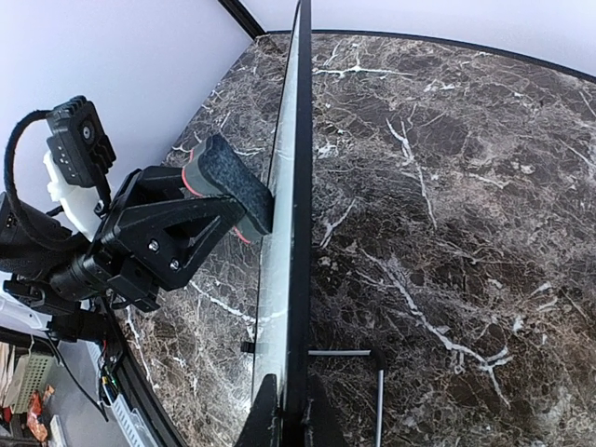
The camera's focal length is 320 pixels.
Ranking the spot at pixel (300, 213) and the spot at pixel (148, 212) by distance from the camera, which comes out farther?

The spot at pixel (148, 212)

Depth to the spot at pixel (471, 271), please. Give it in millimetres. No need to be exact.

277 mm

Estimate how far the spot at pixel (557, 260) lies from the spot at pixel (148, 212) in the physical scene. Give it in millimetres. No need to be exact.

348 mm

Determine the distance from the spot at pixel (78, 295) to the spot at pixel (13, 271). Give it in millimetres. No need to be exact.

64 mm

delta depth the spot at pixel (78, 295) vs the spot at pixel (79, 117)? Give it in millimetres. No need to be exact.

81 mm

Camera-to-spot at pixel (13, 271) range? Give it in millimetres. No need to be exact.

192 mm

